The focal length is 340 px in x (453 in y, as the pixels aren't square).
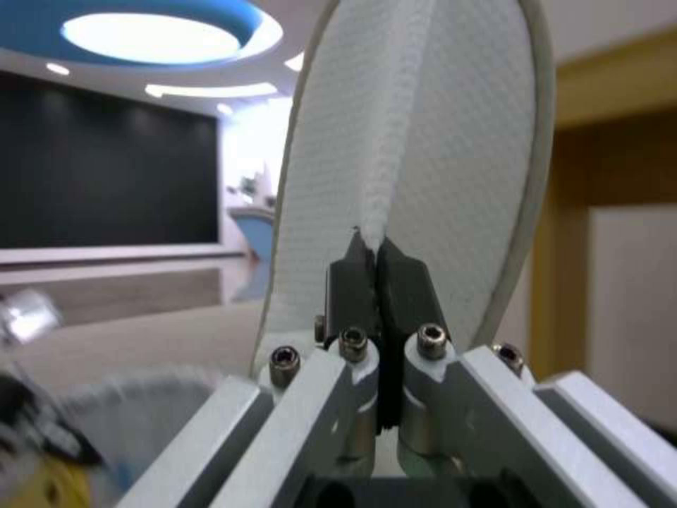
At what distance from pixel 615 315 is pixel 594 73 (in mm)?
742

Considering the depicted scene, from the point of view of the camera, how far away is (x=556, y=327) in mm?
726

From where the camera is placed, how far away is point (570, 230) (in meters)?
0.764

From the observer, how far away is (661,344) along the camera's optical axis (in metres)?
1.023

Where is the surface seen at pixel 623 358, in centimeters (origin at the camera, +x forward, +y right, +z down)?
(109.2, 92.6, 25.7)

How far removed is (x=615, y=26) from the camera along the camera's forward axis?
1.111 metres

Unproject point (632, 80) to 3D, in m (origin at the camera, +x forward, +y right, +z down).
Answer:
(0.612, 0.535, -0.235)

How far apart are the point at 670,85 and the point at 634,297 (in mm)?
705

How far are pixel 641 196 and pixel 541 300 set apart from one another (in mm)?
407

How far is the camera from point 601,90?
647mm

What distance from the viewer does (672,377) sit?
100.2 centimetres

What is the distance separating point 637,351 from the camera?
3.491 feet

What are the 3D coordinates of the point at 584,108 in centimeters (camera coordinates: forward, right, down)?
(66.5, 48.8, -21.4)

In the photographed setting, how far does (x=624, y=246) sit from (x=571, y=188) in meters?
0.536

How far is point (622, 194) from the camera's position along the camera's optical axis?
0.872m

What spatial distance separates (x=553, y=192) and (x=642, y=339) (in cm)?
70.2

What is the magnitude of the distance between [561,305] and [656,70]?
1.196 feet

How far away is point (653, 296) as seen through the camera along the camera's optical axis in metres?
1.038
